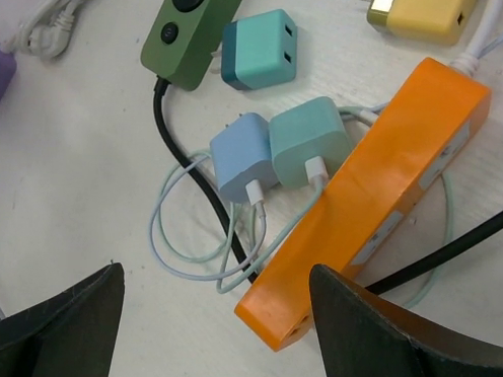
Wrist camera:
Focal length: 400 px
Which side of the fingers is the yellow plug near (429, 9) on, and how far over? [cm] 10.4 centimetres to the right
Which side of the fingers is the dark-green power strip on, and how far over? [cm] 1.1 centimetres to the left
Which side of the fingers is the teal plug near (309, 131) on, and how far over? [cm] 4.8 centimetres to the right
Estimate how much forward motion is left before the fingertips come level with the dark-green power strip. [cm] about 21.0 centimetres
